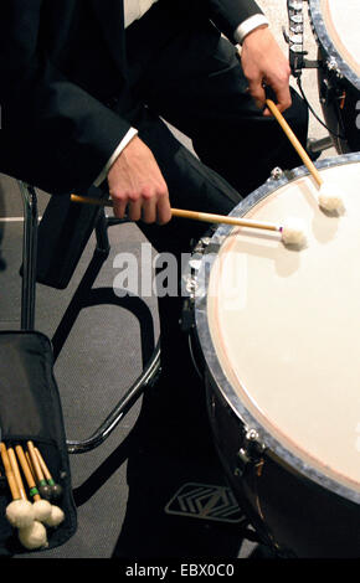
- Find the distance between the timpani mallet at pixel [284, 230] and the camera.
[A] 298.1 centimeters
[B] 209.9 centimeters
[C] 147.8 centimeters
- C
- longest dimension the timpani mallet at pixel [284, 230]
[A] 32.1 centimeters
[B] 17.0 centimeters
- A
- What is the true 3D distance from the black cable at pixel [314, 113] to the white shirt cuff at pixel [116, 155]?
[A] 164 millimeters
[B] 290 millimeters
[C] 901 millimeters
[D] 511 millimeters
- D
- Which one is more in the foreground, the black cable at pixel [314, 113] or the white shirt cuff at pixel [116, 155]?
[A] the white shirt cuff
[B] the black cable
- A
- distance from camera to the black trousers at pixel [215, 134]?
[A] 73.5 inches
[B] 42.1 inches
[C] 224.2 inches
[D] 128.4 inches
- A
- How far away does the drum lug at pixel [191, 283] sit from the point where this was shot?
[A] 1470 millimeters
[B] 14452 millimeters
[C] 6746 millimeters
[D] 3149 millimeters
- A
